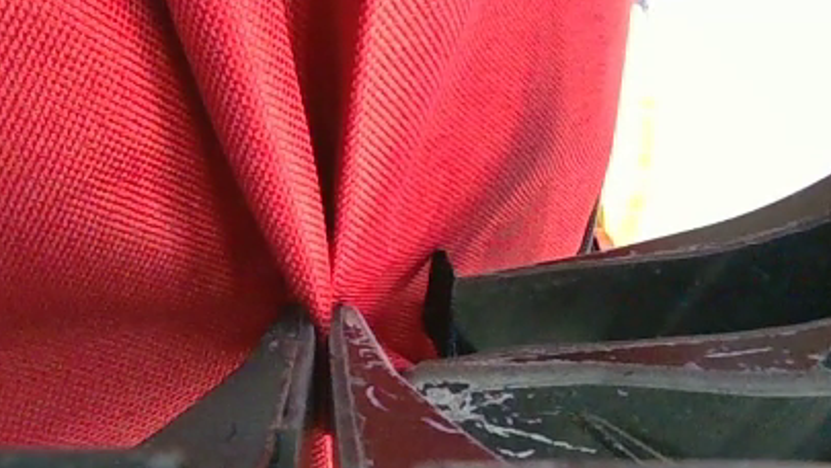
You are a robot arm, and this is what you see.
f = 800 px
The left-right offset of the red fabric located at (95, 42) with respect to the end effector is 2.9 centimetres to the left.
